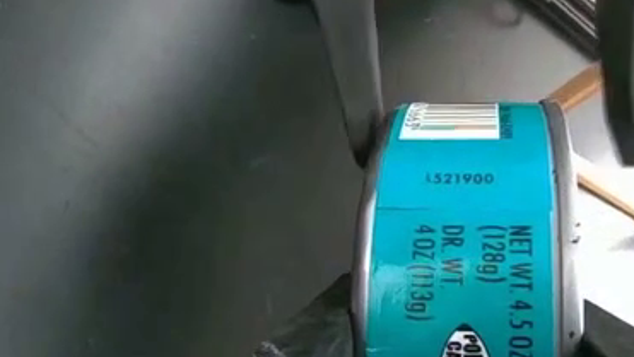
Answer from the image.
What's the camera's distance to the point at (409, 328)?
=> 8.2 cm.
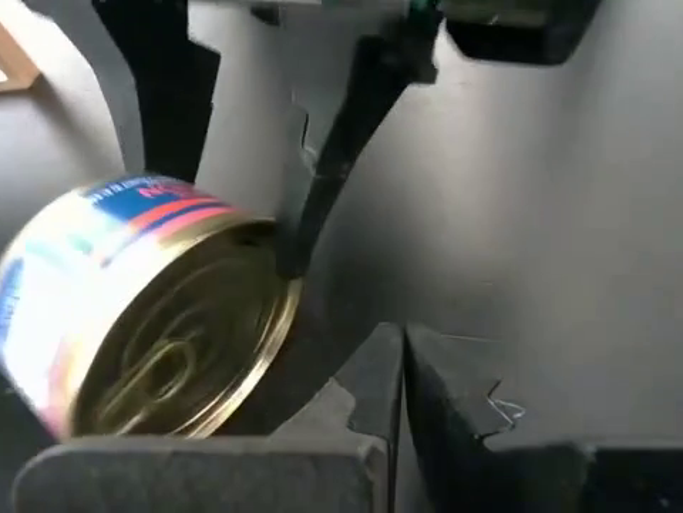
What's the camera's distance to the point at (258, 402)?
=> 17.2 cm.
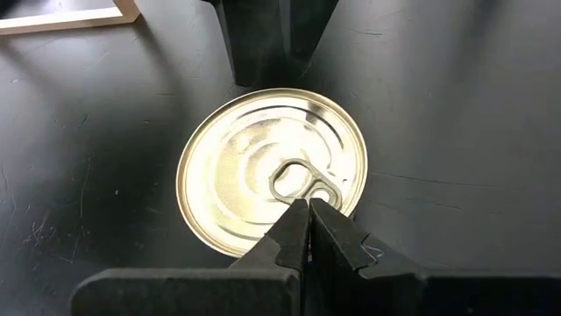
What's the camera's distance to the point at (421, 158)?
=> 15.7 cm.
